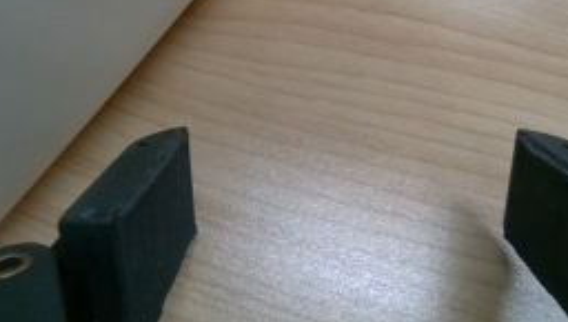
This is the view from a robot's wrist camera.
Question: What's the z-distance of the surface at column 211, row 205 from the camera? Reply in plain English.
Answer: Roughly 11.0 centimetres from the viewpoint.

Question: What's the z-distance of the bin wall near column 5, row 34 from the camera? Reply in plain English.
Answer: The camera is 8.9 centimetres from the bin wall near column 5, row 34.

Question: farther from camera: the surface at column 526, row 289 or the surface at column 320, row 5? Reply in plain English.
Answer: The surface at column 320, row 5.

Question: If I'm looking through this camera, how far away is the surface at column 52, row 132? Reply in plain English.
Answer: 10.5 centimetres, roughly.

Question: In this photo, does the surface at column 418, row 87 lie less than 20 centimetres from the point the shot was taken from? True or false?
Answer: true

Question: Along the viewing direction, how far away is the surface at column 18, row 83? Reply in plain English.
Answer: Estimated at 9.5 centimetres.

Question: what depth is the surface at column 502, row 47 at
Reply in plain English.
Answer: Its depth is about 13.4 centimetres.

